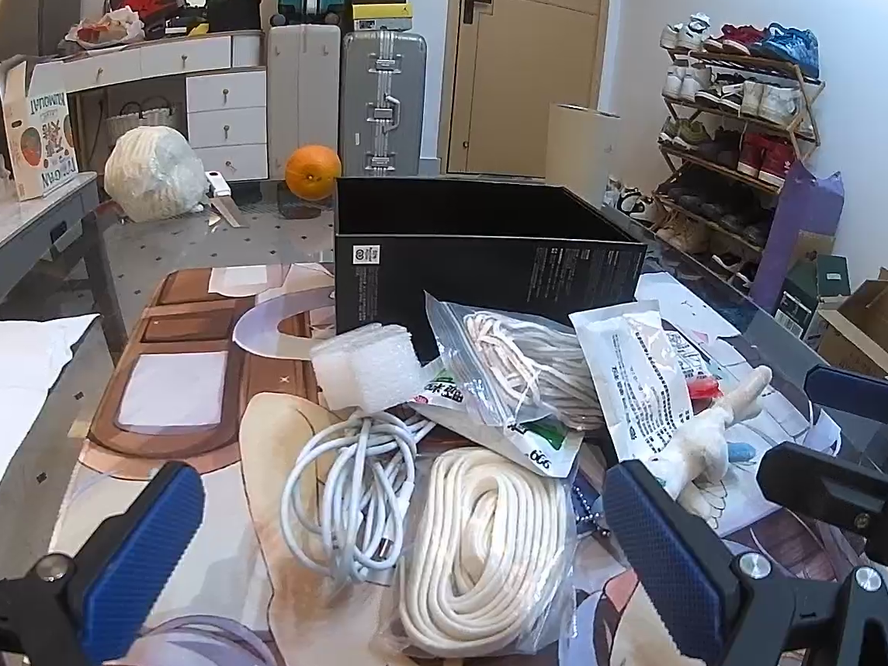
### Any idea how wide the orange is?
(a) 6.3 cm
(b) 4.2 cm
(c) 2.8 cm
a

### Length of the straight line joining the open black box @ (485, 243) and the white medicine pouch @ (649, 375)?
(a) 19.5 cm
(b) 10.5 cm
b

